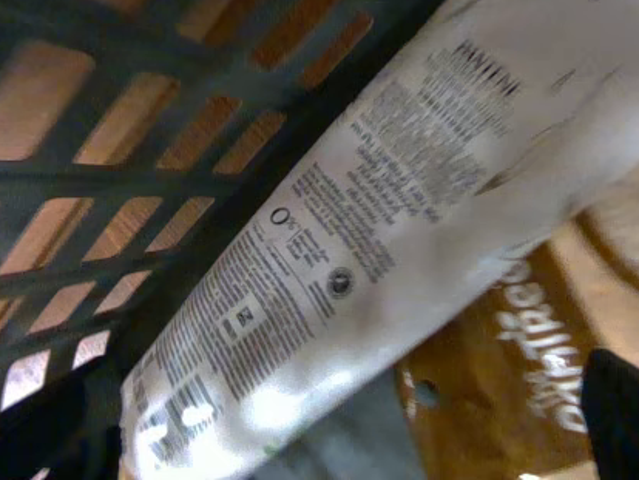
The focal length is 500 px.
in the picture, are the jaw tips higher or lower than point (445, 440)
Higher.
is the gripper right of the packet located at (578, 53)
Nope
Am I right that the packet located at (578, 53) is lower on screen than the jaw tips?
Nope.
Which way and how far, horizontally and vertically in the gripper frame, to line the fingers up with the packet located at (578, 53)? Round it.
5 centimeters to the right; 5 centimeters up.
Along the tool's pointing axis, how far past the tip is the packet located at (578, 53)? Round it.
About 4 centimeters.
